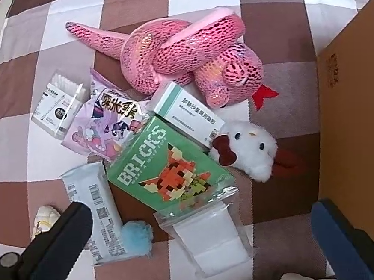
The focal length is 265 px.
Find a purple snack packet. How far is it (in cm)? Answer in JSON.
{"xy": [106, 118], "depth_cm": 29.3}
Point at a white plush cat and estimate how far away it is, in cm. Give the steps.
Pixel: (249, 148)
Edges: (244, 174), (266, 130)
Apparent size = sqrt((266 - 244)^2 + (174 - 130)^2) = 49 px
Real size: about 5.6 cm
Depth = focal length * real size / apparent size = 265 * 5.6 / 49 = 30.3 cm
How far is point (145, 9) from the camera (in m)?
0.36
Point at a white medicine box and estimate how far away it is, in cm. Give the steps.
Pixel: (189, 113)
Edges: (157, 92), (216, 135)
Apparent size = sqrt((216 - 157)^2 + (135 - 92)^2) = 73 px
Real size: about 8.4 cm
Depth = focal length * real size / apparent size = 265 * 8.4 / 73 = 30.5 cm
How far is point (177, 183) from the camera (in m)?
0.27
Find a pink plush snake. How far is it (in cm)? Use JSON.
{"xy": [183, 54], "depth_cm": 25.4}
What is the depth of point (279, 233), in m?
0.31
